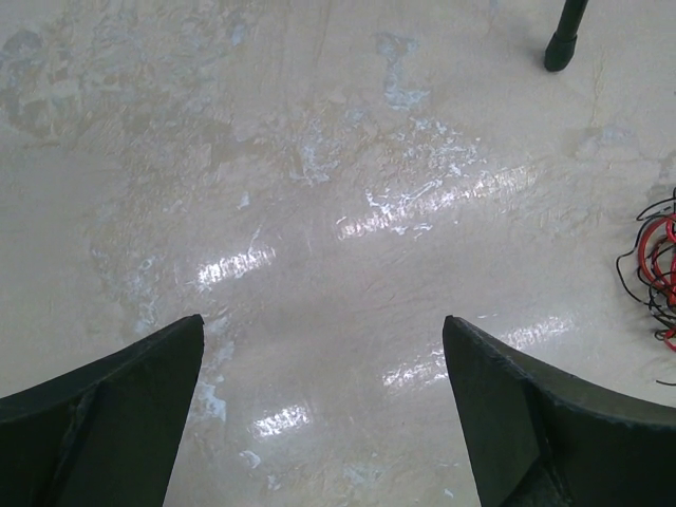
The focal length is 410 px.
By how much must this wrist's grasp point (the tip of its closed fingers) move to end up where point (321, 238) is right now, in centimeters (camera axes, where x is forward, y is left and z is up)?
(13.7, 0.8, 3.7)

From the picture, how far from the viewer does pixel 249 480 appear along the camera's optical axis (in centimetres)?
27.5

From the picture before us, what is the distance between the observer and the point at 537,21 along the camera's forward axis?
0.301m

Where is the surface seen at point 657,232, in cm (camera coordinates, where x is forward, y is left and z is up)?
(29.8, -22.9, 1.8)

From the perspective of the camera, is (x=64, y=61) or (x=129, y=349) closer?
(x=129, y=349)

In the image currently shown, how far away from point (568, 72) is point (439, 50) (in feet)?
0.320

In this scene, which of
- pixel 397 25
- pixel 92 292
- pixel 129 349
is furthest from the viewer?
pixel 397 25

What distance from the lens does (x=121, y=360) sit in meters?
0.100

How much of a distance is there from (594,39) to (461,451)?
12.43 inches

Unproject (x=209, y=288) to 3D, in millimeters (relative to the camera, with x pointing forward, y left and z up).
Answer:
(280, 92, -22)

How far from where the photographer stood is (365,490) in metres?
0.280

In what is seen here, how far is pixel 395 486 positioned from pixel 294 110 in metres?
0.270

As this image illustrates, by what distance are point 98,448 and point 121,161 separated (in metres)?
0.244

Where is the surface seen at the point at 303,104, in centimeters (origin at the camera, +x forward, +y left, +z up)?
(28.9, 2.9, 10.7)

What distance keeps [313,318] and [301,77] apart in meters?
0.169

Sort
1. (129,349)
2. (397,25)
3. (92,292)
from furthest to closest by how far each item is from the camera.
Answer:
(397,25)
(92,292)
(129,349)

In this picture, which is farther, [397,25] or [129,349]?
[397,25]

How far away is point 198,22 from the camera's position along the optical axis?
287mm

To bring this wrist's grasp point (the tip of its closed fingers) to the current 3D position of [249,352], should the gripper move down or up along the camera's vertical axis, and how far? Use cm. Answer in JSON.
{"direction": "down", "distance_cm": 4.0}

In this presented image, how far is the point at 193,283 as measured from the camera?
0.915 feet

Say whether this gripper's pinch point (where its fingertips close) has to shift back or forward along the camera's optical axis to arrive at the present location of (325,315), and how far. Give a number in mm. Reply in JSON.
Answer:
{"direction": "forward", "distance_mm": 135}

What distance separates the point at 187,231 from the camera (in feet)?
0.919

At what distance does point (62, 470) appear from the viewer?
73 millimetres

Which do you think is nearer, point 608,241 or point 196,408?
point 196,408

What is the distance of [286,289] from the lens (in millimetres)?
283

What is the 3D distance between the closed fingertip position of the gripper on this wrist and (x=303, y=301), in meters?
0.137

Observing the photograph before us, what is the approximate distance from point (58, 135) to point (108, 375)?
259mm
